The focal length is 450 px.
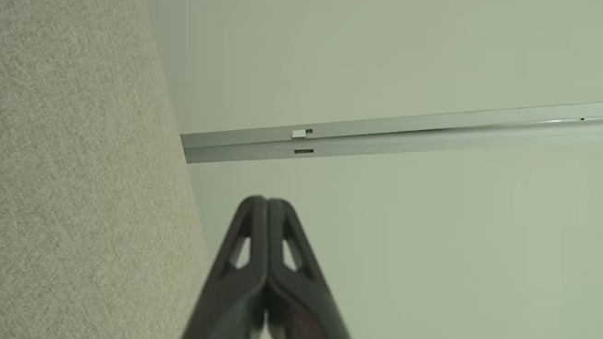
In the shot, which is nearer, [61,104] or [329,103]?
[61,104]

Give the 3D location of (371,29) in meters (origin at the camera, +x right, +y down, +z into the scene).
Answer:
(0.099, -0.204, 0.671)

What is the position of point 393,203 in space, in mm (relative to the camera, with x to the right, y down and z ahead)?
(176, 67, 890)

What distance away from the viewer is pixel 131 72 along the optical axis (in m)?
0.300

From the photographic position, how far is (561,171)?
2.712 feet

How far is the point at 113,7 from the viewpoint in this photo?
278 mm

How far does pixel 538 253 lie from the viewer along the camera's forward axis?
3.063 ft

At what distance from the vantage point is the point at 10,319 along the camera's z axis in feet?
0.546

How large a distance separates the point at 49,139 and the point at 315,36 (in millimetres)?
534

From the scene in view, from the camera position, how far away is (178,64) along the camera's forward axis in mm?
708

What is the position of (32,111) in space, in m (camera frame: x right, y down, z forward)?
(-0.121, -0.027, 0.187)

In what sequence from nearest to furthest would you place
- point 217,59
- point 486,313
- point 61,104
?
point 61,104 < point 217,59 < point 486,313

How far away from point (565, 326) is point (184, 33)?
3.369 feet

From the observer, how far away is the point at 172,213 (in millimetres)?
370

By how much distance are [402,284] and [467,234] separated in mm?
186

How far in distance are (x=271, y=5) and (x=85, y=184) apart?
0.496m

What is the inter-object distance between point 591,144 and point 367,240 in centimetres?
42.3

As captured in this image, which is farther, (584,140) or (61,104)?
(584,140)

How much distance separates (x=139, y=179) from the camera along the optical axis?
0.304 metres

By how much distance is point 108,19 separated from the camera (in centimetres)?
27.1

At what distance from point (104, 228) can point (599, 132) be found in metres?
0.805

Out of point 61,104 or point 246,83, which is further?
point 246,83

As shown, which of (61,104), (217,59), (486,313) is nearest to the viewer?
(61,104)
